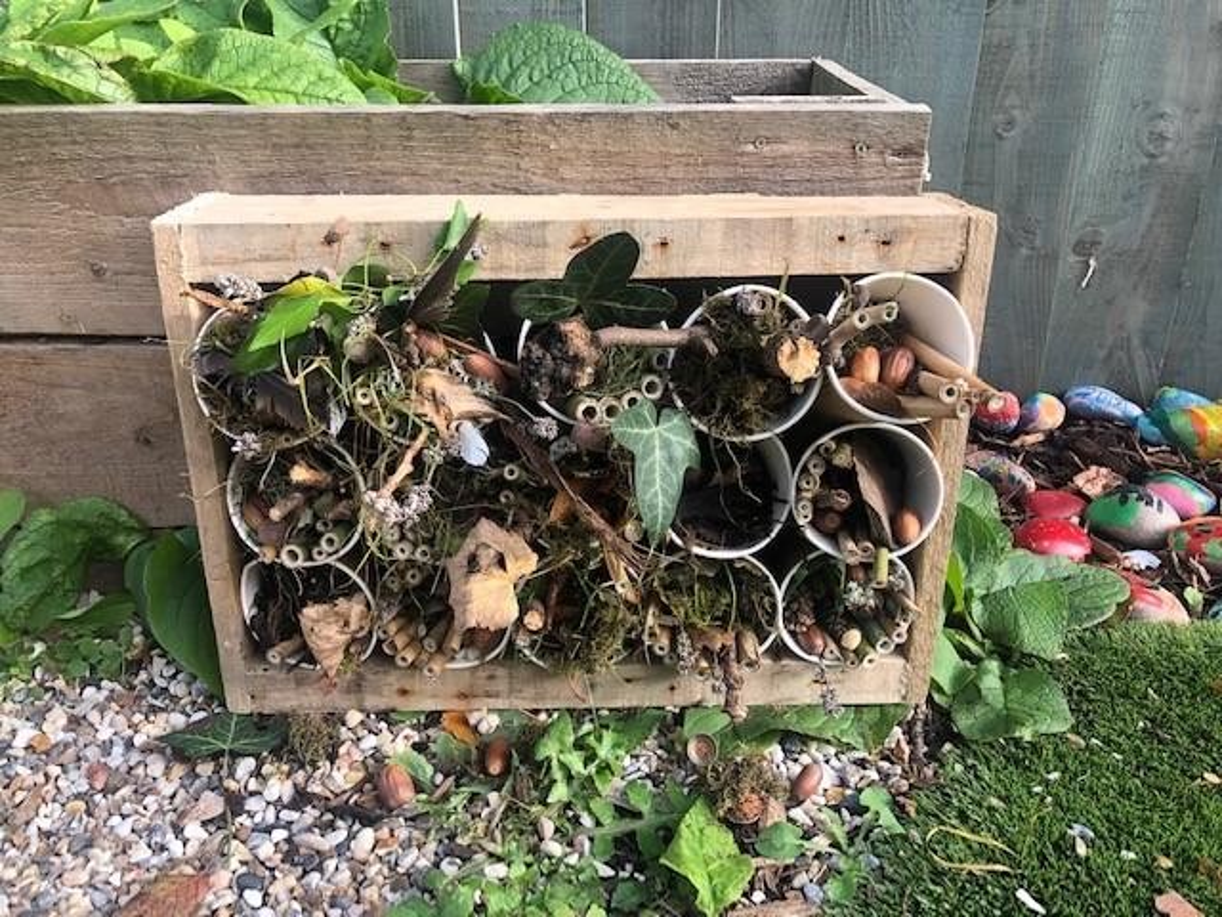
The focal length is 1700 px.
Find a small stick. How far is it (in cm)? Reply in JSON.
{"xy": [944, 363], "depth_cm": 94.9}
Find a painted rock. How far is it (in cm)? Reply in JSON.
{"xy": [1133, 516], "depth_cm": 135.2}
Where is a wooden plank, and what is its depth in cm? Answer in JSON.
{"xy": [581, 224], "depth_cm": 96.0}
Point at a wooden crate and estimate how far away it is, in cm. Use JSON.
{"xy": [531, 258], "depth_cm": 97.0}
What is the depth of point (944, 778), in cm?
105.4
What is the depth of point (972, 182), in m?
1.480
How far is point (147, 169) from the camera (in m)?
1.048
